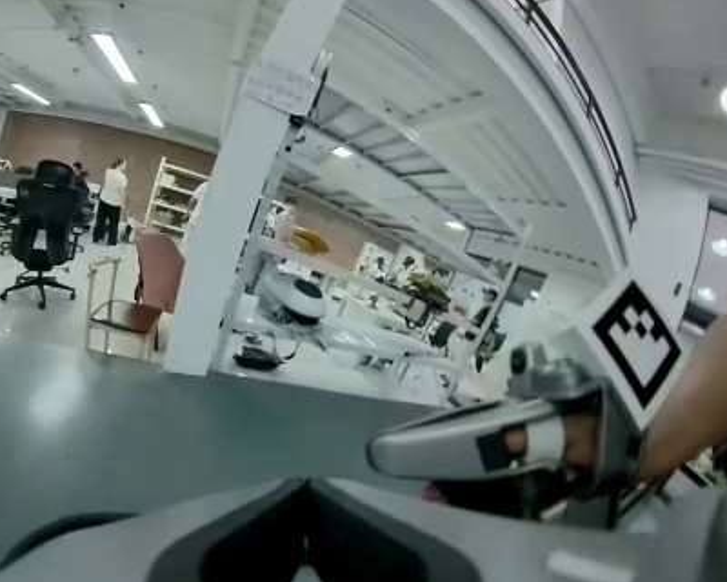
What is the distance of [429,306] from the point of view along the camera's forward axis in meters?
1.855

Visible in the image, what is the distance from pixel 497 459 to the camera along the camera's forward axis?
0.378 ft

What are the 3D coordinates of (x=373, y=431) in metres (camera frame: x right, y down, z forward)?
(0.078, 0.753, 1.371)

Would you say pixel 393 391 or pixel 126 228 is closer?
pixel 393 391

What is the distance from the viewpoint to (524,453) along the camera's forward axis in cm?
11.5

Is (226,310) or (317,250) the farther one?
(317,250)

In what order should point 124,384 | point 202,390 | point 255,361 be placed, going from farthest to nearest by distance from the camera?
point 255,361 > point 202,390 > point 124,384

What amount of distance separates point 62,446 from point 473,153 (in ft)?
13.358

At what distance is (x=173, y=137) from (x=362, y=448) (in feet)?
20.885

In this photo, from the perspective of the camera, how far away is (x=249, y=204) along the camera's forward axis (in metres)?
1.061

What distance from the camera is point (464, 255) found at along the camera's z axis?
1.951 metres

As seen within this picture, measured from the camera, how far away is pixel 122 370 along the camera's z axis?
0.870 meters

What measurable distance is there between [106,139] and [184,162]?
1726 mm

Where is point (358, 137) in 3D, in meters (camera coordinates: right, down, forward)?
(0.001, -0.989, 1.726)

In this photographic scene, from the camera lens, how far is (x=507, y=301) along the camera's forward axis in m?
6.206

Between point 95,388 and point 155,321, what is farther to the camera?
point 155,321

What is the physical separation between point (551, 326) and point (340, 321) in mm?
4329

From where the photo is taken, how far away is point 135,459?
0.542 meters

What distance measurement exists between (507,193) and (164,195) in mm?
6042

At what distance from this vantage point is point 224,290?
108.7 cm

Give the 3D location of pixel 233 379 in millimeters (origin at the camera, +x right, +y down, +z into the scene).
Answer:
(-657, 443, 1240)

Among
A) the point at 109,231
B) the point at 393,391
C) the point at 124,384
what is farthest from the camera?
the point at 109,231

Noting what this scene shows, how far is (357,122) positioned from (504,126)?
5.599 ft
